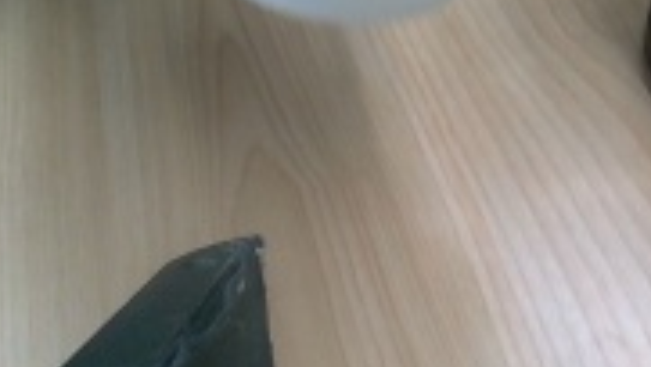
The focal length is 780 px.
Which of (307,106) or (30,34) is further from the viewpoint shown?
(30,34)

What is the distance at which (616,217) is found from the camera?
0.22 meters

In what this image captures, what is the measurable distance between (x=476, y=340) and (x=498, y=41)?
0.12 m

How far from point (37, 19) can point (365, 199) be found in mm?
159

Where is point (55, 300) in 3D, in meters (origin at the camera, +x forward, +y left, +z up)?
(0.238, 0.075, -0.034)

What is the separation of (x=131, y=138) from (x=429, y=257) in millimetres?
111

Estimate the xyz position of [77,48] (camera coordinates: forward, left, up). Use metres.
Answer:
(0.310, 0.087, 0.048)

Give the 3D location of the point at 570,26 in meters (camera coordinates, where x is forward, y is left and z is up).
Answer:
(0.279, -0.089, 0.057)

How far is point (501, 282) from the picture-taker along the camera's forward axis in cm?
21.4

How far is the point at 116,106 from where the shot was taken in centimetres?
28.7

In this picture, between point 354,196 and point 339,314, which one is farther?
point 354,196

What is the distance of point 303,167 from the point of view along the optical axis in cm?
25.5

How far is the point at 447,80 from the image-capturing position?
270mm

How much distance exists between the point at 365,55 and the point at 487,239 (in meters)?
0.09

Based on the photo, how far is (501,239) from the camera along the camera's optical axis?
224mm

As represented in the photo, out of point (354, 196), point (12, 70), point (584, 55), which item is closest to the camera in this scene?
point (354, 196)

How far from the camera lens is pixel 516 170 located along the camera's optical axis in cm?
23.9

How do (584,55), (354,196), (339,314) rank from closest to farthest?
(339,314) → (354,196) → (584,55)

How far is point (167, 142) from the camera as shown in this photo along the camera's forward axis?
0.27 m

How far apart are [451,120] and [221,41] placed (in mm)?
95

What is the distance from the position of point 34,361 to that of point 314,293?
77mm

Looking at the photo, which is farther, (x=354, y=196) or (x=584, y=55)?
(x=584, y=55)

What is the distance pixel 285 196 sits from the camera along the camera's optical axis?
0.25 m
